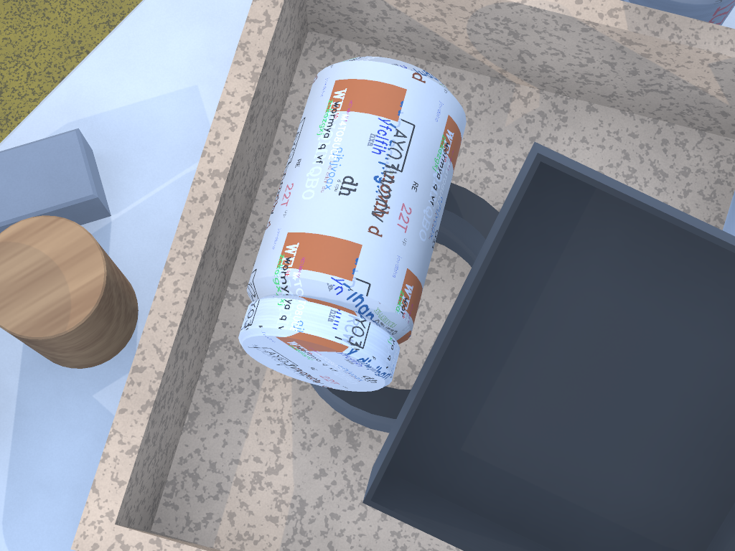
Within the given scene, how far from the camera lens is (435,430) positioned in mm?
429

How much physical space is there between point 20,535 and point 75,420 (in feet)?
0.170

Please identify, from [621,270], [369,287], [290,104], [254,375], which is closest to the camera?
[369,287]

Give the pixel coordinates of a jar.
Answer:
[354, 224]

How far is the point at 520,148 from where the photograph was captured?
512 mm

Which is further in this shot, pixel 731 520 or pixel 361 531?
pixel 361 531

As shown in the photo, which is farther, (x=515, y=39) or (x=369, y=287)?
(x=515, y=39)

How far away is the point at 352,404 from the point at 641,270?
11.9 centimetres

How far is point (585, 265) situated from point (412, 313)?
2.63 inches

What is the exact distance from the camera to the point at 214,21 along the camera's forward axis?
52.9cm

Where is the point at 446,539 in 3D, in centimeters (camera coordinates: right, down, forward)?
(2.8, 9.5, 40.6)

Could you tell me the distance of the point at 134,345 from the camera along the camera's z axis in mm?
490

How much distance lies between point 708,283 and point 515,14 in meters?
0.137

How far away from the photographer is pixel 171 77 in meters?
0.522

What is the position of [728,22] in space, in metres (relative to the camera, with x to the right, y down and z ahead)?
(0.170, -0.119, 0.531)

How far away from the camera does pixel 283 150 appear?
510 mm

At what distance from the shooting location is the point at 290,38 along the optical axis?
485mm

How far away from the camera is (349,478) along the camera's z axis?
0.474 metres
